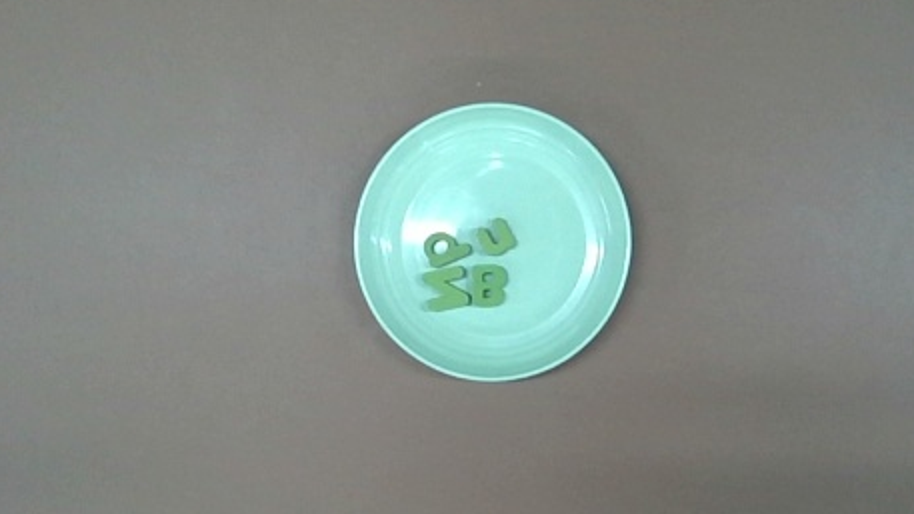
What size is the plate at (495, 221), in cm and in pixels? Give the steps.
Actual size ~ 19.9 cm
Edges: (493, 105), (493, 381)
Size in the image = 381 - 105 = 276 px
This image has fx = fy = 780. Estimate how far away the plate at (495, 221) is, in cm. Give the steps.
Distance = focal length * actual size / size in the image = 780 * 19.9 / 276 = 56.2 cm
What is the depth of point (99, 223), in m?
0.593
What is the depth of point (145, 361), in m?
0.598
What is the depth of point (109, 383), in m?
0.600
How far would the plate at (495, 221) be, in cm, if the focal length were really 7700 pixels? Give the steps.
Distance = focal length * actual size / size in the image = 7700 * 19.9 / 276 = 555.2 cm
